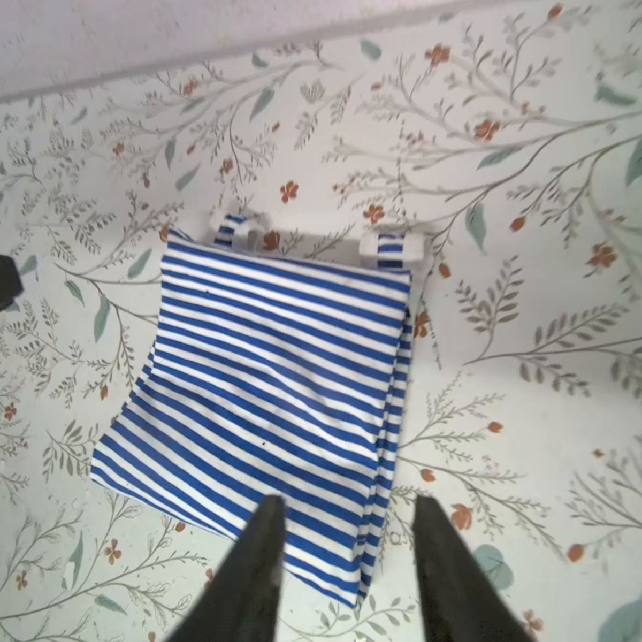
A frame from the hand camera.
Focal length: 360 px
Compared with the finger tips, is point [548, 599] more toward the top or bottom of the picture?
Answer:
bottom
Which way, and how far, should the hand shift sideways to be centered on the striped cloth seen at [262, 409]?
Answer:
left by 5.1 cm
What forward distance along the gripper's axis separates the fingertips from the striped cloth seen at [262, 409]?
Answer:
~11.0 cm
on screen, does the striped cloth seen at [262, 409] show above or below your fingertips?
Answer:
above
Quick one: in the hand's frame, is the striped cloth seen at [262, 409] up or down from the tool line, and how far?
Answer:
down by 6.0 cm
